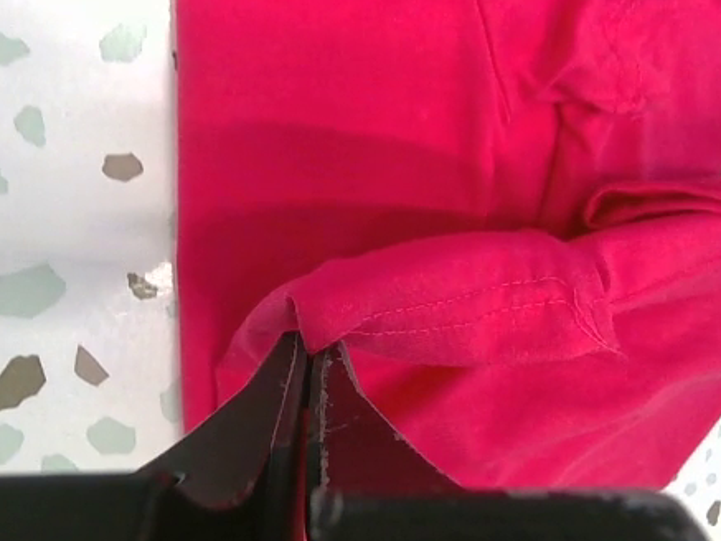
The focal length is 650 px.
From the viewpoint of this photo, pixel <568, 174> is 22.6 centimetres away.
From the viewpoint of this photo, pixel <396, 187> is 20.4 centimetres away.
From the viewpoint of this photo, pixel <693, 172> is 25.6 centimetres away.
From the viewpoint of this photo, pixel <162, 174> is 17.6 centimetres away.
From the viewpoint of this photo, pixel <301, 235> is 19.6 centimetres away.
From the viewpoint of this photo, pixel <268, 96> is 17.8 centimetres away.
